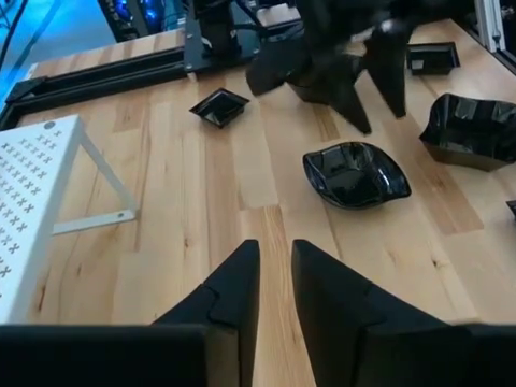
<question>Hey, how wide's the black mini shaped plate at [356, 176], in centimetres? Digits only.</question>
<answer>8.5</answer>
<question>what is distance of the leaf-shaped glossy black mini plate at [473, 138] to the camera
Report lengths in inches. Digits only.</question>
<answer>14.6</answer>
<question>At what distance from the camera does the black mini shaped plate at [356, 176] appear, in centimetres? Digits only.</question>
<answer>34.8</answer>
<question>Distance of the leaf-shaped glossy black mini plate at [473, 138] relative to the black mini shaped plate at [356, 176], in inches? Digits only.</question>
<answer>5.6</answer>
